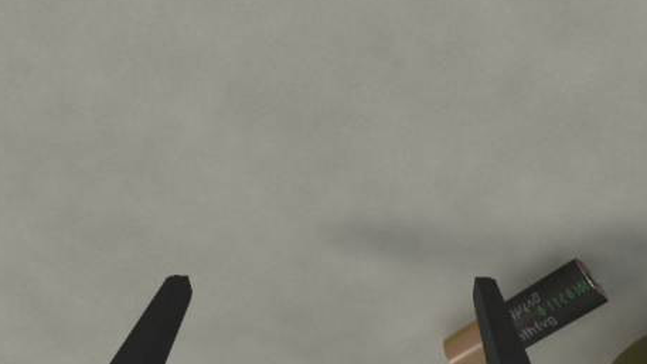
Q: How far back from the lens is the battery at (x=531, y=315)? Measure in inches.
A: 5.3 inches or so.
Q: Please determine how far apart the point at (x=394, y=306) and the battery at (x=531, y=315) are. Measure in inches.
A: Roughly 1.6 inches in a straight line.
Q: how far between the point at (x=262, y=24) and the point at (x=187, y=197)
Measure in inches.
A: Straight line: 2.1 inches.
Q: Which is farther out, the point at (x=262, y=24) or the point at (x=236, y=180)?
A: The farther one is the point at (x=236, y=180).
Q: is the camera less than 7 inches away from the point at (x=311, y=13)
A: Yes
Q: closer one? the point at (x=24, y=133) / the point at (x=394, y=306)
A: Pretty sure it's the point at (x=24, y=133).
